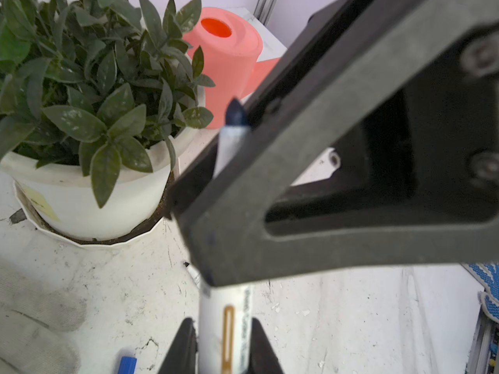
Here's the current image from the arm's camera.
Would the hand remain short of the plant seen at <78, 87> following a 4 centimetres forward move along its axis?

yes

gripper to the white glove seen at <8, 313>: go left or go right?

left

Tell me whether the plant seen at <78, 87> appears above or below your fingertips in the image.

above

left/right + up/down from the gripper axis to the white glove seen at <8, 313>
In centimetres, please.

left 17.2 centimetres and down 9.5 centimetres

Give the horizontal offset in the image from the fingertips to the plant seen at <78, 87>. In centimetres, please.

left 7.9 centimetres

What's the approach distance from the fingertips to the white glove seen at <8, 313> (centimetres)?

approximately 8.7 centimetres

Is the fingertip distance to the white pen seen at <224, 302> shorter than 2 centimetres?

no

